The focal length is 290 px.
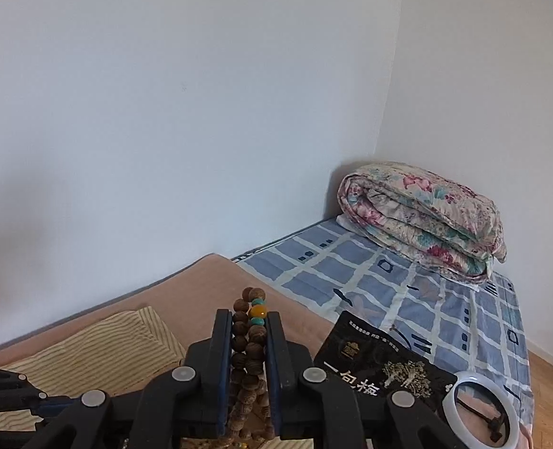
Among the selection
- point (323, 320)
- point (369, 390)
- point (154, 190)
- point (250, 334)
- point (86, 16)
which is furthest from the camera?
point (323, 320)

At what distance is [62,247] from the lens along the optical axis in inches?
16.05

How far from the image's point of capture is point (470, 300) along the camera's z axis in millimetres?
899

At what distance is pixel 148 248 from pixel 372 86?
3.886 feet

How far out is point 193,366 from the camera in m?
0.081

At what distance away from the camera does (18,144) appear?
11.15 inches

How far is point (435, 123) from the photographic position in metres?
1.313

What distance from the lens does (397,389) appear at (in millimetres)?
392

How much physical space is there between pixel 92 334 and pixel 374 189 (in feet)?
3.441

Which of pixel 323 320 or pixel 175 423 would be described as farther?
pixel 323 320

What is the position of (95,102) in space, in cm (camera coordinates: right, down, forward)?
(-27.6, -19.8, 36.4)

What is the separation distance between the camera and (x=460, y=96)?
47.14 inches

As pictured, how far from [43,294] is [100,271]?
12.9 cm

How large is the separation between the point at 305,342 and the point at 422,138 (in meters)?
1.290

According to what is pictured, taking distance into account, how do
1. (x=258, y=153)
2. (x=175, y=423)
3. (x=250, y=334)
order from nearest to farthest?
(x=175, y=423), (x=250, y=334), (x=258, y=153)

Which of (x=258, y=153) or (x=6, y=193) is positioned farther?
(x=258, y=153)

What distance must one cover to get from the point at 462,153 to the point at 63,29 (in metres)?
1.620

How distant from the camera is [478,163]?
1.228 m

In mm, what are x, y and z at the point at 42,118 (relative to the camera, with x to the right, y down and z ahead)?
(-330, -162, 302)

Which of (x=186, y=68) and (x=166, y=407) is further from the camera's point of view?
(x=186, y=68)

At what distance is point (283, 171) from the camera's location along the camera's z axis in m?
0.885

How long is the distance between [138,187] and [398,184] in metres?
0.917

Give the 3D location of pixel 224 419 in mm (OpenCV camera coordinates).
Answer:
(-13, 52, 65)
